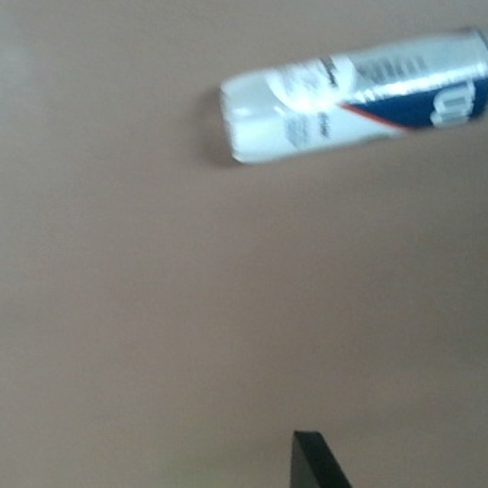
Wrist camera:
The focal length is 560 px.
Is the can seen at <391, 91> positioned less than 0.7 m from the arm's fingertips?
yep

